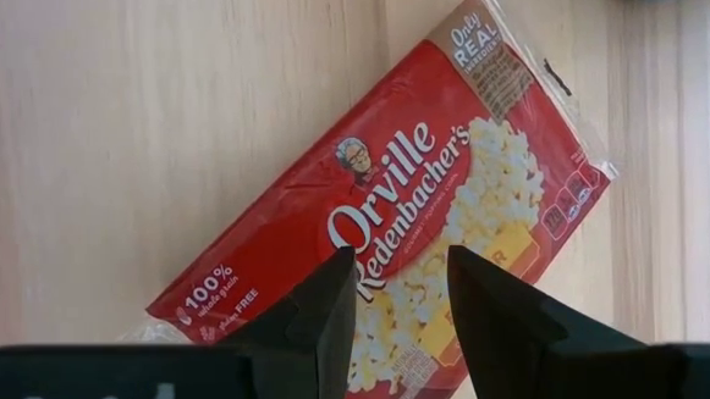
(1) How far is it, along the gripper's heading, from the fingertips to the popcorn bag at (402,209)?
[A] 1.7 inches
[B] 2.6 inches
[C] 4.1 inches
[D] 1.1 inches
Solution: D
